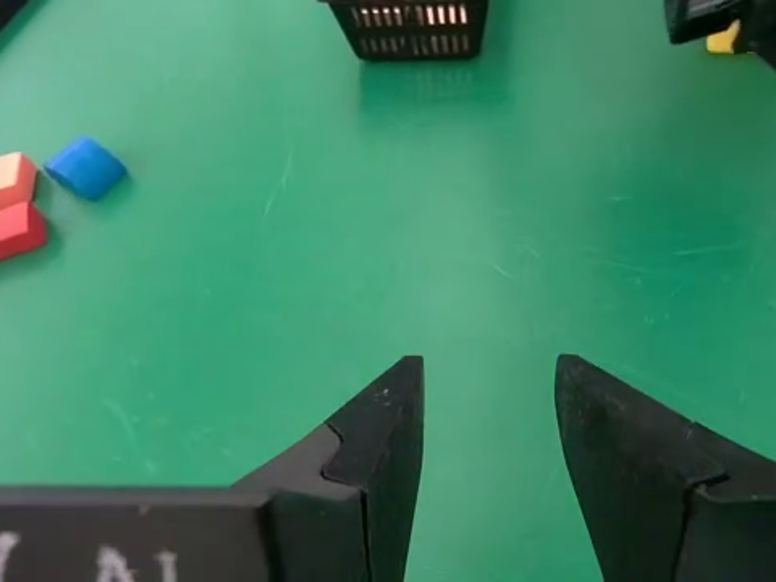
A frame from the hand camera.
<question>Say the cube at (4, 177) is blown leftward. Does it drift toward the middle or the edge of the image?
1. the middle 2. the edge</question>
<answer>2</answer>
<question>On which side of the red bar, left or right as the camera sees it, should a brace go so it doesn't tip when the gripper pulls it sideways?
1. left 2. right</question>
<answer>2</answer>
